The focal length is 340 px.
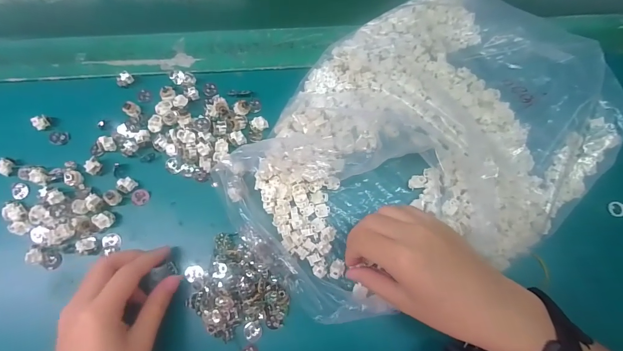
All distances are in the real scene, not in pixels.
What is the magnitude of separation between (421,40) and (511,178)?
0.162 metres

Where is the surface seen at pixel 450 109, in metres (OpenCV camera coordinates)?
(0.138, -0.065, 0.343)

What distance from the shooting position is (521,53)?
1.026ft

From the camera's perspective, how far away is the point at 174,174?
33.4 centimetres

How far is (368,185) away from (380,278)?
0.098 m

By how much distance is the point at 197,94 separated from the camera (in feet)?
1.146

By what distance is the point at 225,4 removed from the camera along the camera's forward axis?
0.812m

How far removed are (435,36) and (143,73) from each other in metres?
0.309

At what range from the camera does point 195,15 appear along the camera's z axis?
796mm

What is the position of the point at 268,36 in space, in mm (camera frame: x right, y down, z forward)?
(-47, -151, 374)

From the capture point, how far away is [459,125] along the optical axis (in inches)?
13.17

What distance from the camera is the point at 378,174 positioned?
33.9 cm

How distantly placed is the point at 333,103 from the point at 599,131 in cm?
24.0

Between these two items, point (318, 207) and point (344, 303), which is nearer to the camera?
point (344, 303)

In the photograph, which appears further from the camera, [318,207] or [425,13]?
[425,13]

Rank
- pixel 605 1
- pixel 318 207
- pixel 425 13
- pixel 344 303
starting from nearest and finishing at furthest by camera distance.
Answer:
pixel 344 303, pixel 318 207, pixel 425 13, pixel 605 1

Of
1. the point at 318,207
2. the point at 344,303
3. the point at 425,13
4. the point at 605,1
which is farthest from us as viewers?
the point at 605,1

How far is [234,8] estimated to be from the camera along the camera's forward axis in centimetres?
82.6

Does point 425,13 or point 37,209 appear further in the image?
point 425,13

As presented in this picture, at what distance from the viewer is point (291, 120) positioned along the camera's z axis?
33.9 centimetres

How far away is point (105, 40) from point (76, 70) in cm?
4.5

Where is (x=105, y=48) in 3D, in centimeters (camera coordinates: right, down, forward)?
(-22.1, -13.6, 36.6)

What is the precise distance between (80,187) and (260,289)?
7.79 inches
